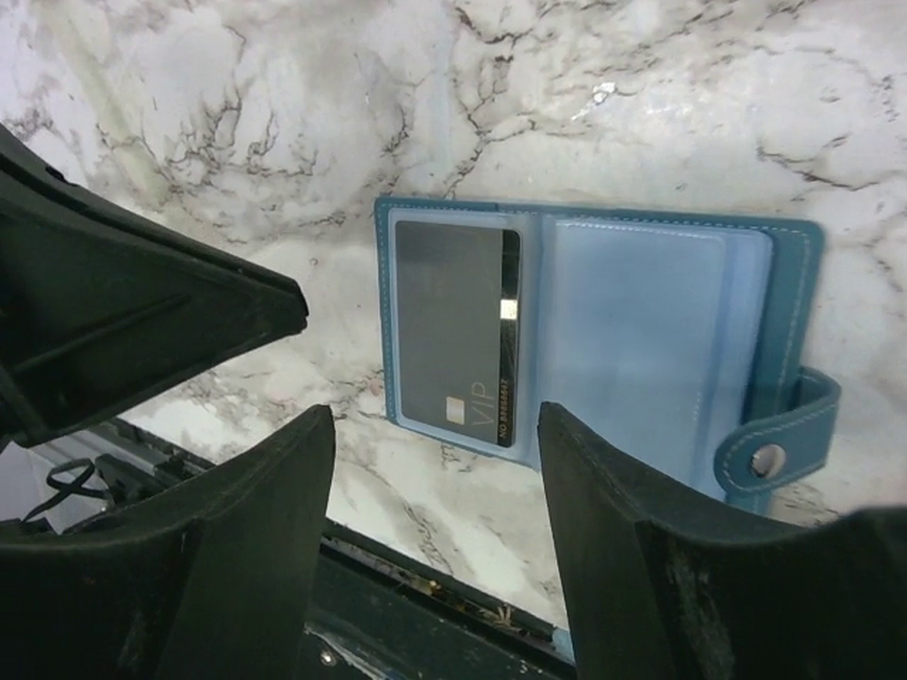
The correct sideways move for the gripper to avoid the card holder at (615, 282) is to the left.
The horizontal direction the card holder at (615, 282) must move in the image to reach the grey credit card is left.
